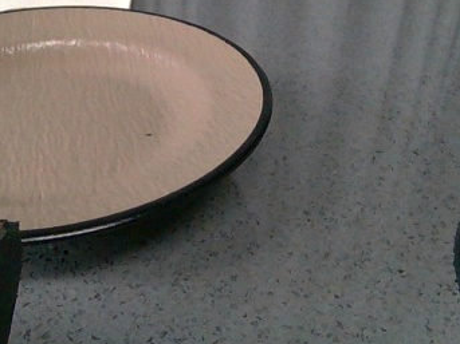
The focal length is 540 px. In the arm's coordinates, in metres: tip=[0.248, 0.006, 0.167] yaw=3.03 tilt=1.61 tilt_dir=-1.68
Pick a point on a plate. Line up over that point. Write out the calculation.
Plate: pixel (23, 113)
Spot straight below the gripper: below the image
Error right in the image ≈ -0.099 m
Error up in the image ≈ 0.184 m
Image right, in the arm's axes = (cos(yaw), sin(yaw)) = (cos(3.03), sin(3.03)) = (-0.994, 0.111)
Image up, in the arm's axes = (-sin(yaw), cos(yaw)) = (-0.111, -0.994)
Move = error right × image right + error up × image up = -0.099 × (-0.994, 0.111) + 0.184 × (-0.111, -0.994) = (0.078, -0.194) m
Goal = tip + move = (0.248, 0.006) + (0.078, -0.194) = (0.326, -0.188) m
Distance to move = √(0.078² + (-0.194)²) = 0.209 m
Lined up before moving (within 0.02 m)? 0.209 ≥ 0.02, so no
